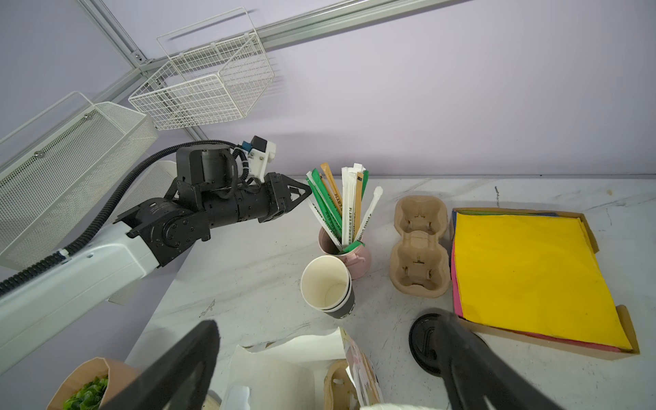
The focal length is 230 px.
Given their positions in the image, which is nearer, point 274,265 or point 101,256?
point 101,256

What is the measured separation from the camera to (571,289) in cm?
35.5

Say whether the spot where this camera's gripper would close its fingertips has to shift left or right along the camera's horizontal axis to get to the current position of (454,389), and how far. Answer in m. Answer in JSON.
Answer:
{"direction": "right", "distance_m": 0.046}

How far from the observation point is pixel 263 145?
16.80 inches

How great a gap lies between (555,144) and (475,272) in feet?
1.075

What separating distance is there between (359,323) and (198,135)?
2.370 feet

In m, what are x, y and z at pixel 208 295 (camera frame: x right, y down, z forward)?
(-0.306, 0.235, 0.608)

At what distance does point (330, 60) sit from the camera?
0.479m

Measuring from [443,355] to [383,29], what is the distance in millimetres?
475

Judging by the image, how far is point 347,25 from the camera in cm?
40.3

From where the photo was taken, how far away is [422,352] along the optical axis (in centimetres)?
38.1

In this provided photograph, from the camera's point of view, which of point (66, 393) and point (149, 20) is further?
point (149, 20)

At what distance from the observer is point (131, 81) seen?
58.6cm

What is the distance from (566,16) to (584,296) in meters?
0.391

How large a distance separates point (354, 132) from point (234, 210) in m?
0.376

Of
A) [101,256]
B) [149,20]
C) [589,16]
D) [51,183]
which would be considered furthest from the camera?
[149,20]

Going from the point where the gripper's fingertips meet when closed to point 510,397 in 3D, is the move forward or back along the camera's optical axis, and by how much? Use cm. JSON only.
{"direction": "back", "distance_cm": 3.7}

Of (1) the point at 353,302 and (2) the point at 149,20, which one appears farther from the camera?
(2) the point at 149,20

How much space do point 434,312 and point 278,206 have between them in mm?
345

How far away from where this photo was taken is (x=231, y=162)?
1.098 feet

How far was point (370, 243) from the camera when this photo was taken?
0.556m

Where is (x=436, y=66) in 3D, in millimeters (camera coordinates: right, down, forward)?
(214, -236, 435)

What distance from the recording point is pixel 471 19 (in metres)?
0.370

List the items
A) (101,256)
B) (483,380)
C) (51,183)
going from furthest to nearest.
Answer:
1. (51,183)
2. (101,256)
3. (483,380)

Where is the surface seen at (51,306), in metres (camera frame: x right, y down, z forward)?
(-0.251, 0.092, 0.211)

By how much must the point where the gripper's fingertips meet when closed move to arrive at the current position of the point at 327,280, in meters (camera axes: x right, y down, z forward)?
(0.006, 0.102, 0.375)

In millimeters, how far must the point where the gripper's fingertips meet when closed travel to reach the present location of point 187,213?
270
